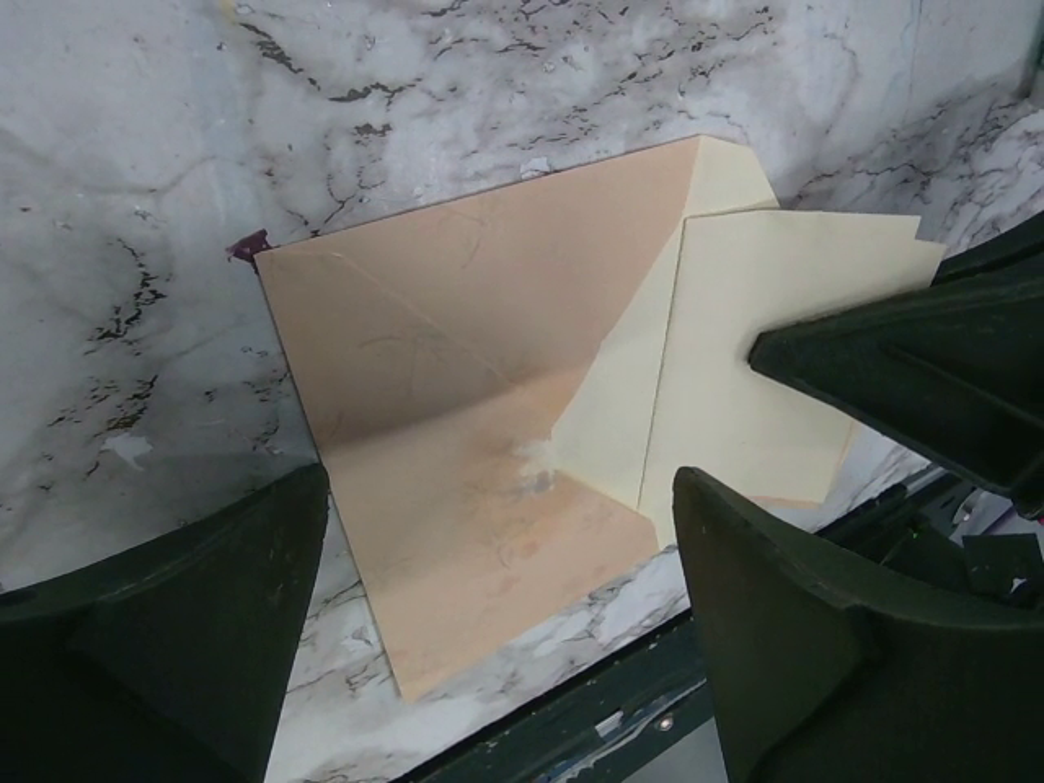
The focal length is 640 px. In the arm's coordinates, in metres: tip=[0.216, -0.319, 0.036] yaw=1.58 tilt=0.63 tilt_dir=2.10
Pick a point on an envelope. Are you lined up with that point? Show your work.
Envelope: pixel (498, 351)
Going straight down, the gripper lands at: (450, 428)
Offset right in the picture ≈ 0.014 m
Offset up in the picture ≈ 0.019 m
Picture right, in the arm's axes = (cos(yaw), sin(yaw)) = (cos(1.58), sin(1.58)) = (-0.009, 1.000)
Picture up, in the arm's axes = (-sin(yaw), cos(yaw)) = (-1.000, -0.009)
Move = offset right × picture right + offset up × picture up = 0.014 × (-0.009, 1.000) + 0.019 × (-1.000, -0.009) = (-0.019, 0.014) m
Target = tip + move = (0.216, -0.319) + (-0.019, 0.014) = (0.197, -0.305) m
Distance to move = √((-0.019)² + 0.014²) = 0.024 m
Lined up (within 0.02 m)? 0.024 ≥ 0.02, so no
